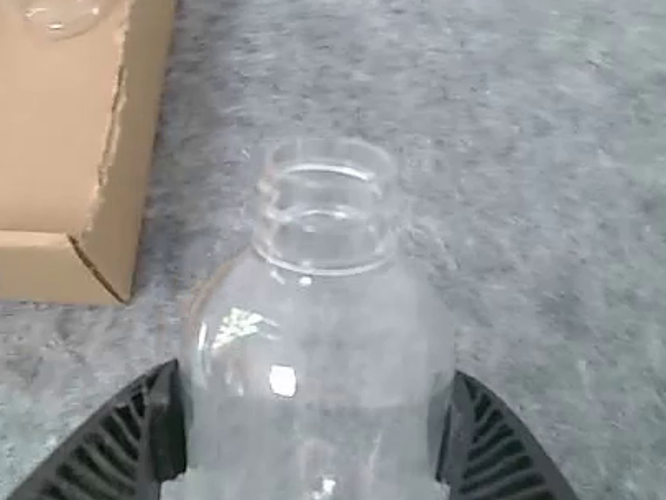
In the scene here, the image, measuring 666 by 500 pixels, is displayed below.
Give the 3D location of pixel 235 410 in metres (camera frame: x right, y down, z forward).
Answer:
(-0.017, 0.028, 0.127)

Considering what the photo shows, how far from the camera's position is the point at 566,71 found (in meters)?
0.297

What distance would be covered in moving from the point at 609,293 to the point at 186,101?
173mm

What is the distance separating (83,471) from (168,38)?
23.1cm

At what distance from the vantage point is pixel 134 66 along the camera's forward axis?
0.810 feet

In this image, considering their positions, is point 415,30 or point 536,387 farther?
point 415,30

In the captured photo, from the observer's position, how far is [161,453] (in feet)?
0.380

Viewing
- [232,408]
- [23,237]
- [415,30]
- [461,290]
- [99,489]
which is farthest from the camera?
[415,30]

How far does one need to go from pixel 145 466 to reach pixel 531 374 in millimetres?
166

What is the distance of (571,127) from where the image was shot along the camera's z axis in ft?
0.937

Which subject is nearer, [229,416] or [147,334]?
[229,416]

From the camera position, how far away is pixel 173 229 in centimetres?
26.9

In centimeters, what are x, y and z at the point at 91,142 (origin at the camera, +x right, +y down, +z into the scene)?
(-9.4, -4.2, 28.7)

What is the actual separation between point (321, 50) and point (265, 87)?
2.9cm

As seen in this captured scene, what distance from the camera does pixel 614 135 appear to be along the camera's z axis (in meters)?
0.284

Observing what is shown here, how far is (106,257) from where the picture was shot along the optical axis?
23.1 cm

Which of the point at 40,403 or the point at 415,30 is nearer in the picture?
the point at 40,403

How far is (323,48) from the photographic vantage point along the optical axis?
0.996 feet

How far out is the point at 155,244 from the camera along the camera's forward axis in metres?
0.266

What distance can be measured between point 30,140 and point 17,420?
0.111 metres

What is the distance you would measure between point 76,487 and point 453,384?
6.7 centimetres

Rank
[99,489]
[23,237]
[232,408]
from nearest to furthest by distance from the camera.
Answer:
1. [99,489]
2. [232,408]
3. [23,237]

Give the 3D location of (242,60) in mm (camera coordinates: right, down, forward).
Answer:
(-37, -77, 302)
